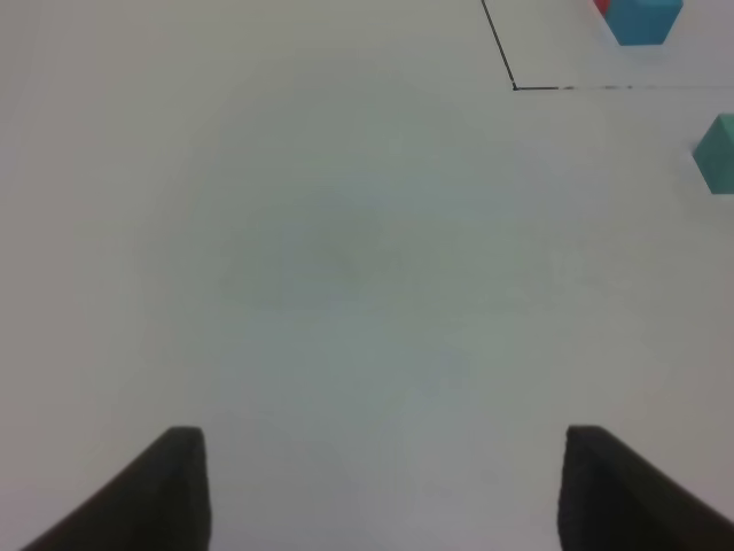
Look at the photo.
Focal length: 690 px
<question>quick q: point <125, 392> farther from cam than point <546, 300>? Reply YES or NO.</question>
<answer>NO</answer>
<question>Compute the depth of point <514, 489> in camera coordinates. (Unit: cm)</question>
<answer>Roughly 35.8 centimeters from the viewpoint.</answer>
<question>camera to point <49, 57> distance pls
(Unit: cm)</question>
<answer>I'd estimate 50.9 centimeters.</answer>
